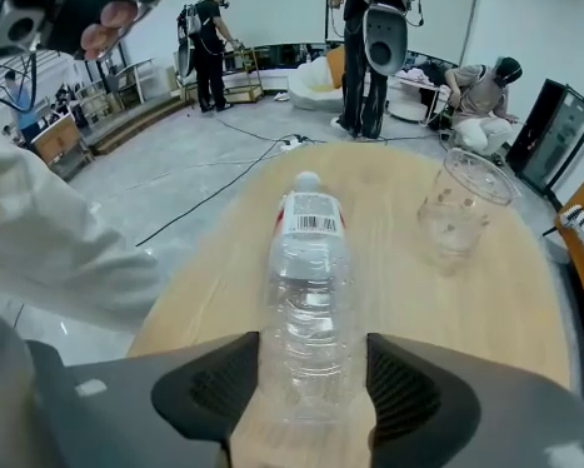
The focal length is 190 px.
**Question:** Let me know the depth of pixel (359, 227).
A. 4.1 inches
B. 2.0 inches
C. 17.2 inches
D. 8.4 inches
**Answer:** D

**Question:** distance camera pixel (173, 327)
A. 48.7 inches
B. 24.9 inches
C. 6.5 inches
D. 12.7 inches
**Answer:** C

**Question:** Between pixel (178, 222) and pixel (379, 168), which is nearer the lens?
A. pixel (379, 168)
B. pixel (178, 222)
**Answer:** A

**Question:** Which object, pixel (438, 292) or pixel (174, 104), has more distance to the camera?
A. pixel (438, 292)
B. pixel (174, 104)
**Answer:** B

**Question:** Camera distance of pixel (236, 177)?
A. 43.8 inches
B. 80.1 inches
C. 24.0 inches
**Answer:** A

